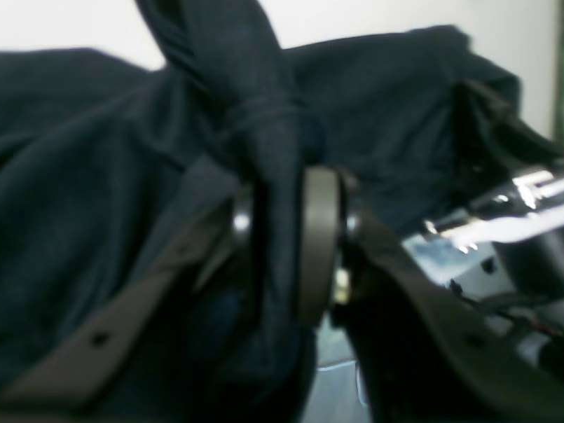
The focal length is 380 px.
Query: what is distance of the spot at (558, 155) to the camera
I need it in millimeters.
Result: It's 237 mm away.
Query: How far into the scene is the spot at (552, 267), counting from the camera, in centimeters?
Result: It's about 22.6 cm away.
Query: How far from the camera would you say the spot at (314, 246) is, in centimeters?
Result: Close to 9.6 cm.
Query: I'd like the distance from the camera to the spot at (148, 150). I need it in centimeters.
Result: That's 15.8 cm.
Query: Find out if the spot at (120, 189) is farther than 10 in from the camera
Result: no
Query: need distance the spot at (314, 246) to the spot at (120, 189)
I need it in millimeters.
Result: Roughly 97 mm in a straight line.
